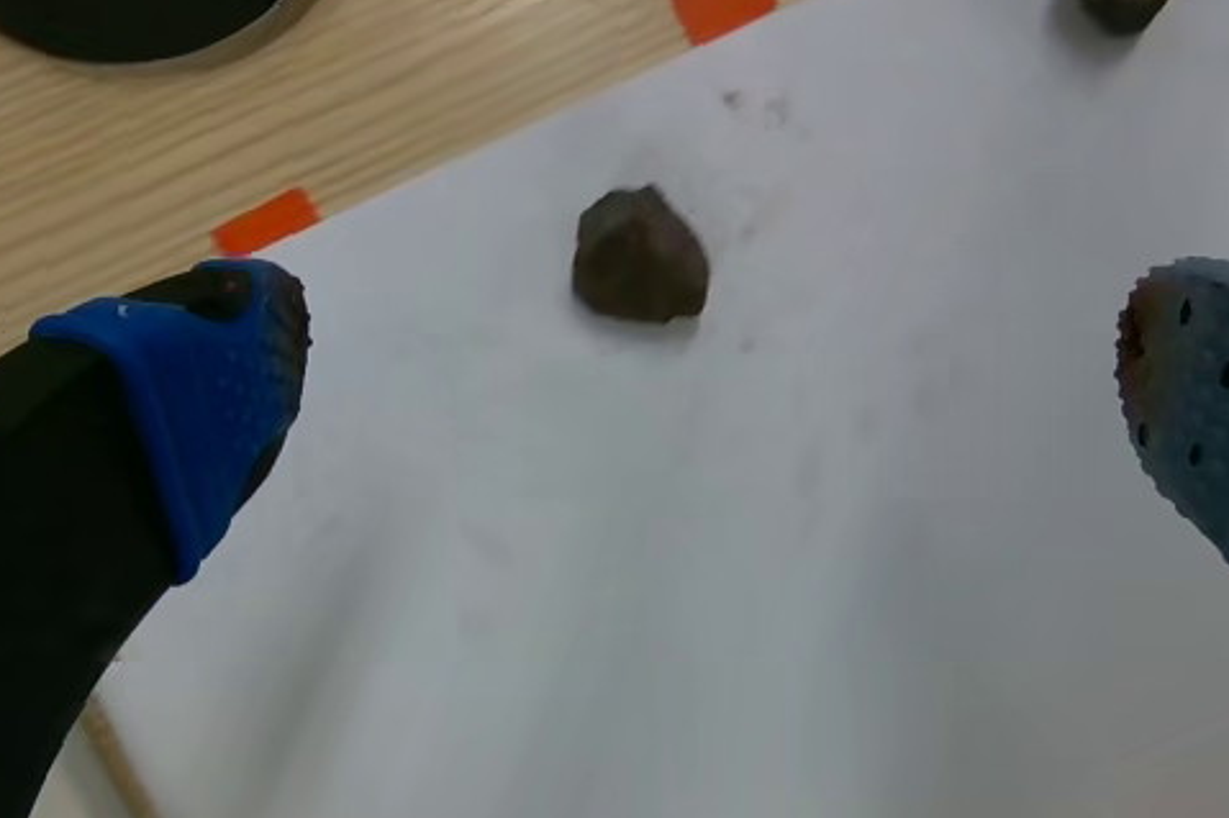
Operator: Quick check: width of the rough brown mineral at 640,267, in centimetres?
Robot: 2.5 centimetres
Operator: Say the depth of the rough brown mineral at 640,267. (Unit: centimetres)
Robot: 18.4 centimetres
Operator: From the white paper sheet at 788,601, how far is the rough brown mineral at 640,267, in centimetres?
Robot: 7.7 centimetres
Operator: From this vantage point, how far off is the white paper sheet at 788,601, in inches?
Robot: 8.1 inches
